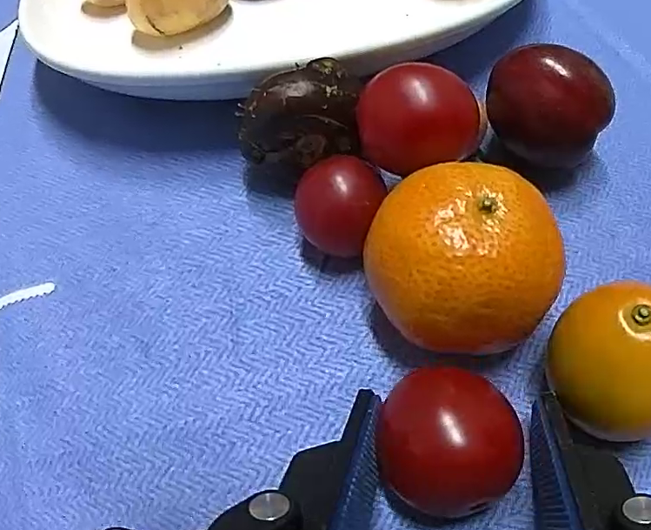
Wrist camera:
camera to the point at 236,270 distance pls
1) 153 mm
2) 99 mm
1)
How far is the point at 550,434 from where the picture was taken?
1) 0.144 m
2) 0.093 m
2)
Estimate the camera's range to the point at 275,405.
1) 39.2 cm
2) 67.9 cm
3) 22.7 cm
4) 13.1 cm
4)
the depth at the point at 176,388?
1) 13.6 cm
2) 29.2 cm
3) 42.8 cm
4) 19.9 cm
1)
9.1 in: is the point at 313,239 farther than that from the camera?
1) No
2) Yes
1)
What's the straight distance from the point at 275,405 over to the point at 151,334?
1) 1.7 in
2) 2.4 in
1)
